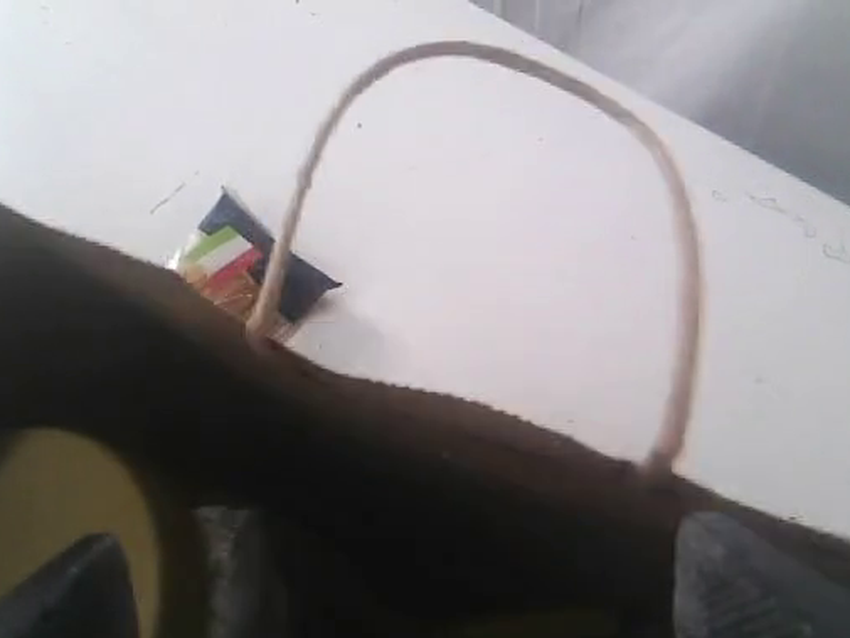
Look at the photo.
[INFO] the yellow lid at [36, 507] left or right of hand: left
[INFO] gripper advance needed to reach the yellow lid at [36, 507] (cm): 6.0
